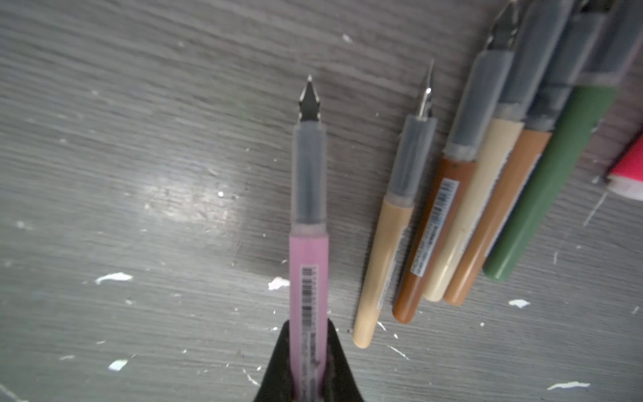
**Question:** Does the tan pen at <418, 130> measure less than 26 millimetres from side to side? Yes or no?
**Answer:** Yes.

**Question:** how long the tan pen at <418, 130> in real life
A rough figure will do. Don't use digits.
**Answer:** One hundred twenty millimetres.

